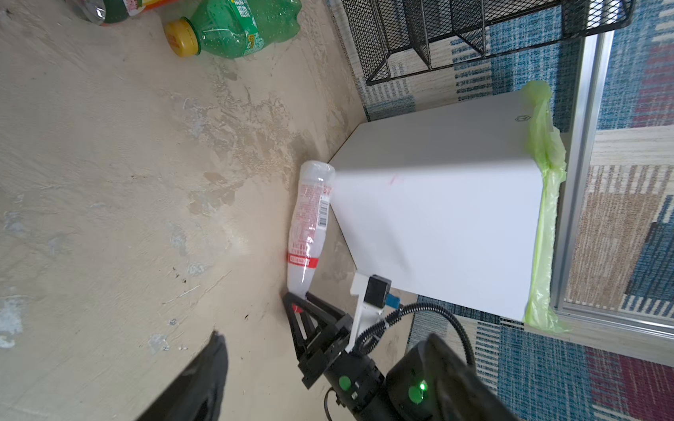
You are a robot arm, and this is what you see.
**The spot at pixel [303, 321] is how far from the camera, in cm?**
I'd say 38.1 cm.

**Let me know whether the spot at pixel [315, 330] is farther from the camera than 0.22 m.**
Yes

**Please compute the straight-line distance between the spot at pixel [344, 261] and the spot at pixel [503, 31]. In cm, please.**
That's roughly 46.4 cm.

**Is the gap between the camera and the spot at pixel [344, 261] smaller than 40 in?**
Yes

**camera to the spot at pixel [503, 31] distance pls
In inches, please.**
It's 17.1 in away.

